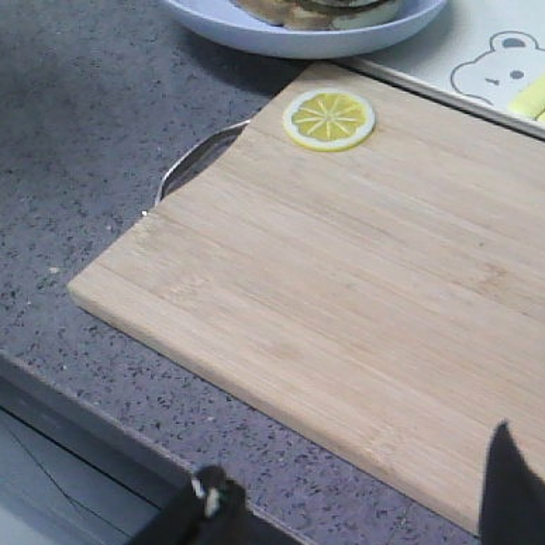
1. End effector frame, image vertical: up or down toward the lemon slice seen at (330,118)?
up
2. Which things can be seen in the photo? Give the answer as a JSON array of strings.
["wooden cutting board", "lemon slice", "metal handle", "plate with food", "white surface with a bear drawing", "yellow object", "speckled countertop", "gripper fingers"]
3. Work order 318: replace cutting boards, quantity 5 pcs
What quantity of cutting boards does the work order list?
The work order lists 5 pcs.
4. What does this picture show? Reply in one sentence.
A lemon slice lies on a wooden cutting board on a dark speckled countertop, with a plate of food and a white surface with a bear drawing behind it.
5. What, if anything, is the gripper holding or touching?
The gripper does not appear to be holding anything.
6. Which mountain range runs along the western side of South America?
The Andes
